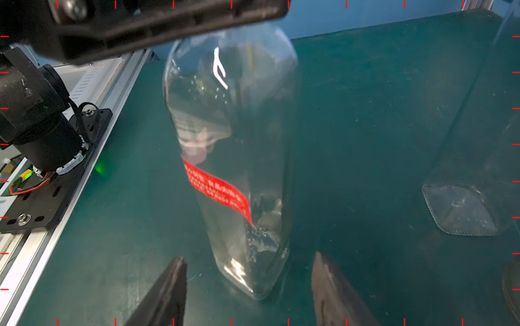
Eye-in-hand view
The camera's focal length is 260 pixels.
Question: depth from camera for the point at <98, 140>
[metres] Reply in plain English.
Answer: The photo places the point at <98, 140> at a depth of 0.388 m.

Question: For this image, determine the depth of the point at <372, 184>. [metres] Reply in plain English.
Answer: Measured from the camera, the point at <372, 184> is 0.301 m away.

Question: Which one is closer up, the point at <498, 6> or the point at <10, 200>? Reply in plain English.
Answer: The nearer to the camera, of the point at <498, 6> and the point at <10, 200>, is the point at <10, 200>.

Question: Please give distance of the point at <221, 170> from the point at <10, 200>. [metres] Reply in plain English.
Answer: The real-world distance between the point at <221, 170> and the point at <10, 200> is approximately 0.380 m.

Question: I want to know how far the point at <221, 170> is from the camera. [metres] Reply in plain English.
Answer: The camera's distance to the point at <221, 170> comes out to 0.124 m.

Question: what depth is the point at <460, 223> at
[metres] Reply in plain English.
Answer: Relative to the camera, the point at <460, 223> sits at a depth of 0.266 m.

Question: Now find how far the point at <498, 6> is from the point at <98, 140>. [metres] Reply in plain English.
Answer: The distance of the point at <98, 140> from the point at <498, 6> is about 0.774 m.

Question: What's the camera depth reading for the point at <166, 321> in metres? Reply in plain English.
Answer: The range from the camera to the point at <166, 321> is 0.083 m.

